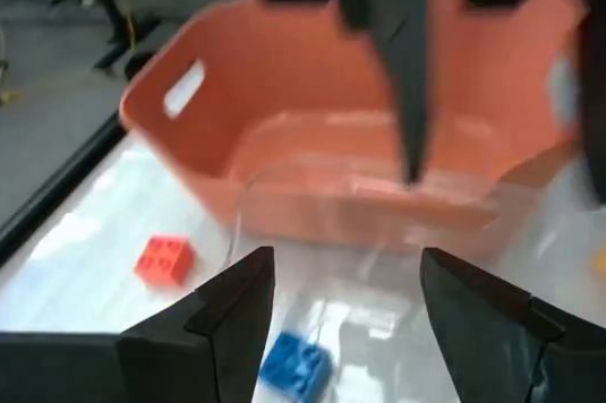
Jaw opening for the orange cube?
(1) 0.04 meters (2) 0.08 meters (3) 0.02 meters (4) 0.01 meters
(1) 0.04 meters

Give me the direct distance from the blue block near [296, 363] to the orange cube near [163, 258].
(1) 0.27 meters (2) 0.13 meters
(2) 0.13 meters

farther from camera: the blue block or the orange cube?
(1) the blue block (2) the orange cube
(2) the orange cube

